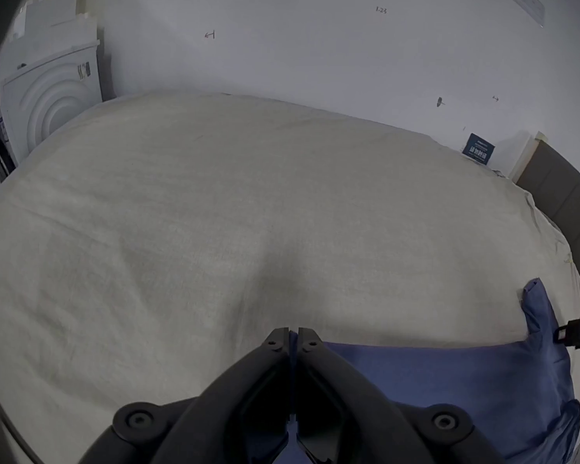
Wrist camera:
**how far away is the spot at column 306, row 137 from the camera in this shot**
488 mm

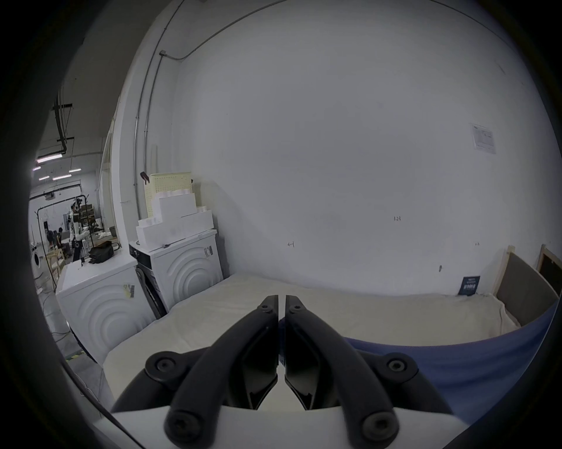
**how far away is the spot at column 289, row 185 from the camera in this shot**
1005 mm

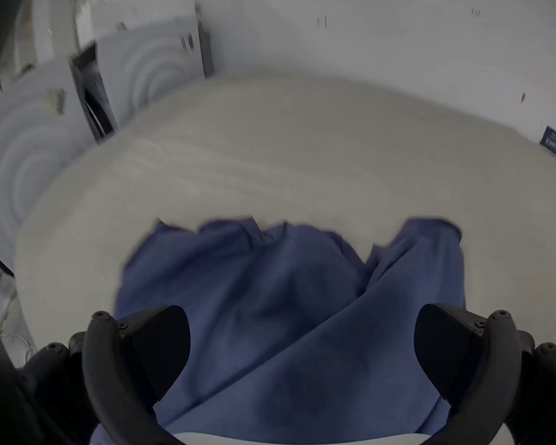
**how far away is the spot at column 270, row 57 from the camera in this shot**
846 mm

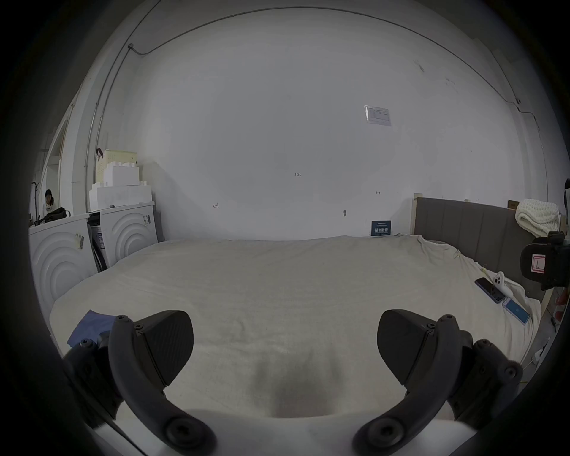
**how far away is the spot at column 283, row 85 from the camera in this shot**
1006 mm

